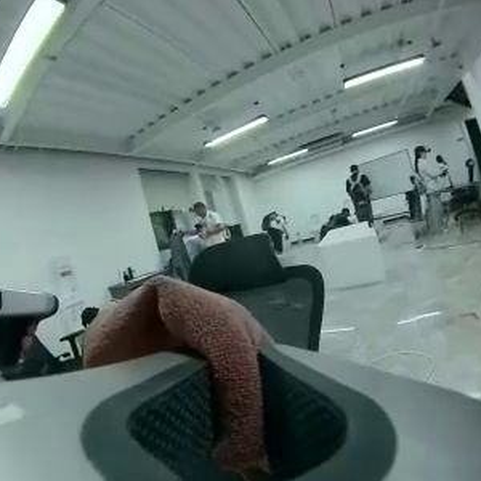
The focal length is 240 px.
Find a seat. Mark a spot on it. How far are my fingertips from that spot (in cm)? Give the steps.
Where the fingertips would meet: pixel (234, 338), depth ≈ 10.7 cm
Seat: pixel (244, 270), depth ≈ 76.9 cm
Ahead = object depth − fingertip depth = 76.9 − 10.7 = 66.2 cm
Right of the fingertips ≈ -0.8 cm
Down from the fingertips ≈ 9.4 cm
Straight-line distance = √(ahead² + right² + down²) = √(66.2² + (-0.8)² + 9.4²) = 66.9 cm
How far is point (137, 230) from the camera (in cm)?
389.2
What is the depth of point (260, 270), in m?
0.74
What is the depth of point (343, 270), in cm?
302.2
